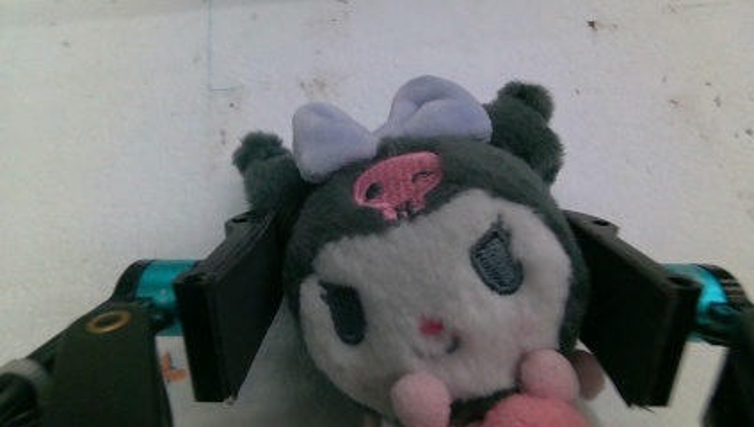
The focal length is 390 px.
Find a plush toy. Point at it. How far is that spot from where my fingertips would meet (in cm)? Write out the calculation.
Where the fingertips would meet: at (412, 235), depth: about 11.2 cm
Plush toy: at (436, 271), depth: about 6.6 cm
Ahead = object depth - fingertip depth = 6.6 - 11.2 = -4.6 cm
Right of the fingertips: about 0.0 cm
Down from the fingertips: about 0.3 cm
Distance = sqrt(ahead^2 + right^2 + down^2) = sqrt((-4.6)^2 + 0.0^2 + 0.3^2) = 4.6 cm
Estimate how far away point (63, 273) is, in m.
0.12
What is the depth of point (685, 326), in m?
0.06
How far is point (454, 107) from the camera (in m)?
0.09
